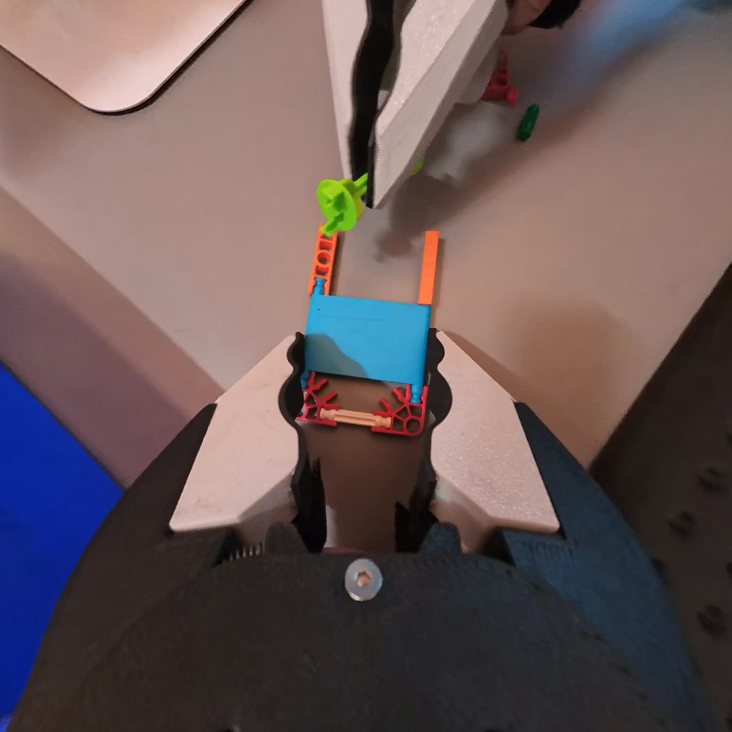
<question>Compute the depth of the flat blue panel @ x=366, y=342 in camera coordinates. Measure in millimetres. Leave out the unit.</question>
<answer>145</answer>
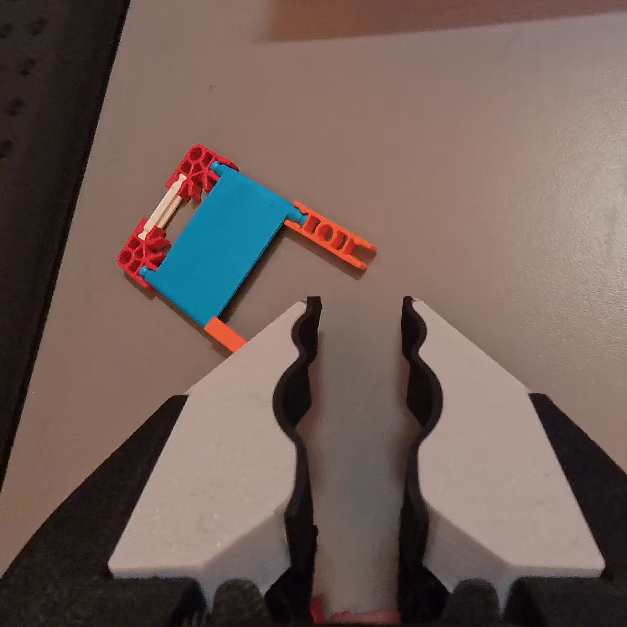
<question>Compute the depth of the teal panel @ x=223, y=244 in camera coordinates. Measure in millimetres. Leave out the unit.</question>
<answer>188</answer>
